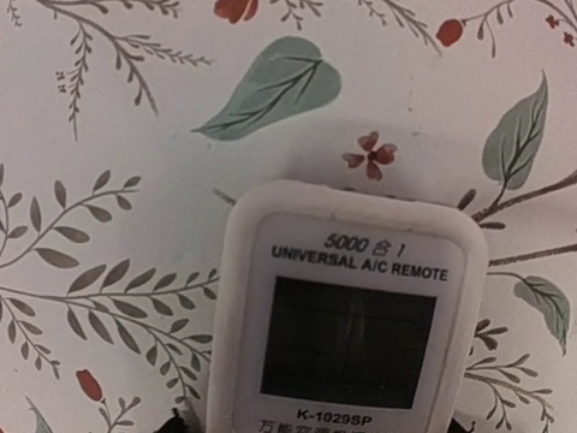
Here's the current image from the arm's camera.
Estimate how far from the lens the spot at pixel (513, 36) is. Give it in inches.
3.5 inches.
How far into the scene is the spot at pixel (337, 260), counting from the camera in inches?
2.8 inches.
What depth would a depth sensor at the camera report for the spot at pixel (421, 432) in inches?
2.8 inches.
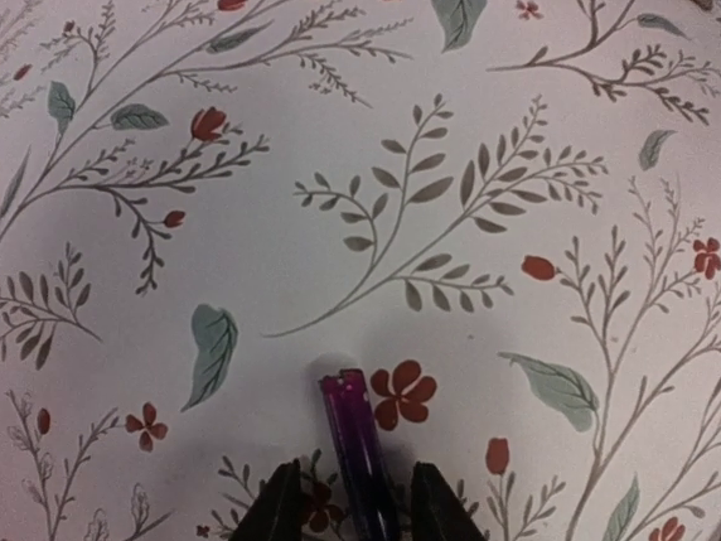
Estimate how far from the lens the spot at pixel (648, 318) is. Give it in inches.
4.0 inches.
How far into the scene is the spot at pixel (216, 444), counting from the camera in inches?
3.9 inches.
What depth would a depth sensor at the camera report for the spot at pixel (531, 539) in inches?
3.6 inches.
